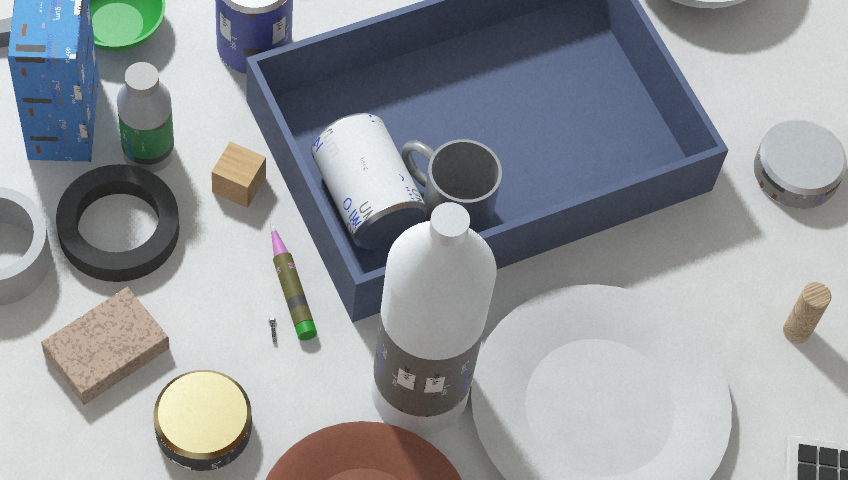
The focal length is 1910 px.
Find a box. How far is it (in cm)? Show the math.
Location: (105, 345)
Opposite edges: (60, 374), (150, 315)
Span in pixels = sqrt((150 - 60)^2 + (374 - 315)^2) = 108 px
True span ≈ 9.5 cm
Distance = focal length * true span / span in pixels = 1910 * 9.5 / 108 = 168.0 cm
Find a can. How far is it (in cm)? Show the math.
Location: (203, 420)
Opposite edges: (203, 370), (203, 470)
Span in pixels = 470 - 370 = 100 px
True span ≈ 8.8 cm
Distance = focal length * true span / span in pixels = 1910 * 8.8 / 100 = 168.1 cm
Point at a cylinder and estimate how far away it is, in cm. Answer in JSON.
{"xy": [807, 312], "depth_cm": 172.4}
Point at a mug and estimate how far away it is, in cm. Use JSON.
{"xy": [458, 178], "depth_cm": 181.0}
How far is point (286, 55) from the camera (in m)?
1.807
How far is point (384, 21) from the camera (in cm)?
183.1
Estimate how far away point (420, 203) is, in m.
1.746
